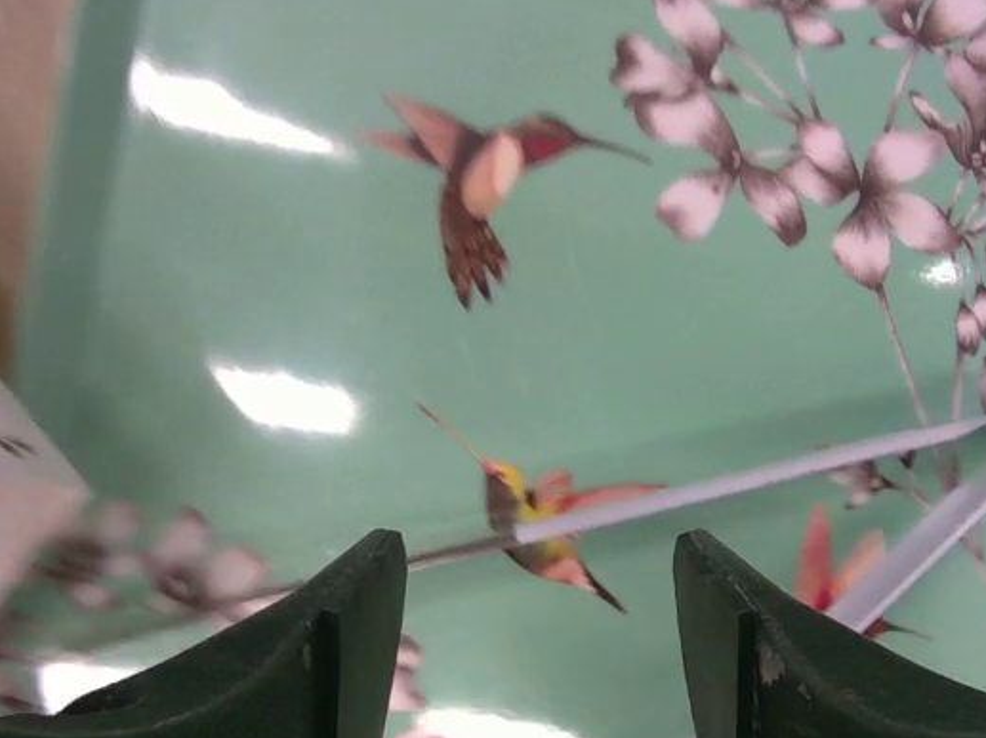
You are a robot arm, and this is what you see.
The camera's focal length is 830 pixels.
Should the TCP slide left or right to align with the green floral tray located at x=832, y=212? My answer: right.
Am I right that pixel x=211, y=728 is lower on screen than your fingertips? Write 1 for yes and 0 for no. 1.
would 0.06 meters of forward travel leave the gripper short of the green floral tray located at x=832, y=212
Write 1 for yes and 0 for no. 1
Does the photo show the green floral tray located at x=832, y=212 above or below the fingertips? The green floral tray located at x=832, y=212 appears above the fingertips in the photo.
